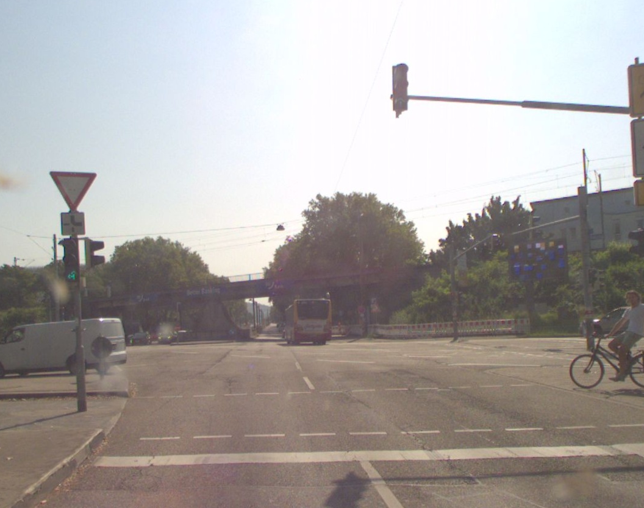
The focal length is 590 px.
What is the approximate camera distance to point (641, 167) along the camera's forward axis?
11735mm

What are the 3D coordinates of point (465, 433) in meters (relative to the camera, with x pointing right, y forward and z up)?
(1.87, 7.87, -2.37)

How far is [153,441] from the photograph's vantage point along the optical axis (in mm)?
7431

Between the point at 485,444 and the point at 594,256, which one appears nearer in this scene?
the point at 485,444

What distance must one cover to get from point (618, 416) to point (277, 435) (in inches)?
202

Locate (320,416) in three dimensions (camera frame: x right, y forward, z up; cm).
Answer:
(-5, 913, -255)

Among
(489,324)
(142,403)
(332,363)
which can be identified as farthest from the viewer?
(489,324)

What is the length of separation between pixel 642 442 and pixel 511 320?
35.1 metres

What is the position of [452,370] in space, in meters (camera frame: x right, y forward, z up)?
(3.71, 17.47, -3.39)

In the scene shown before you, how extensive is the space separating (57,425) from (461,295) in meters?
35.7

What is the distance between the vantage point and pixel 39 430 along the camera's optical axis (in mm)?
7448

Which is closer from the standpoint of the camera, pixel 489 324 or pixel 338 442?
pixel 338 442

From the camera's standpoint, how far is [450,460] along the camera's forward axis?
6.36 meters

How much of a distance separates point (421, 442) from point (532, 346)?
21.5 meters

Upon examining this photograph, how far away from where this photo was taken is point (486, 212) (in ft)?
251

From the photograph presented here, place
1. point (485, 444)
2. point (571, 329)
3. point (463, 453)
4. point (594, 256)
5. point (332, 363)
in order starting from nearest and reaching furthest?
point (463, 453) → point (485, 444) → point (332, 363) → point (571, 329) → point (594, 256)

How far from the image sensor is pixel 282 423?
8.73m

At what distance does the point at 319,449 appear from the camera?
6.86 meters

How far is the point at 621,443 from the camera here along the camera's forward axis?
23.3 feet

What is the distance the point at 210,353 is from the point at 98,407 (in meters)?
18.5

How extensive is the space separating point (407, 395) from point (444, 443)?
4.76 meters

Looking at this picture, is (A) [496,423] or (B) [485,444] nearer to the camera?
(B) [485,444]

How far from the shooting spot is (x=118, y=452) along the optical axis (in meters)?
6.77
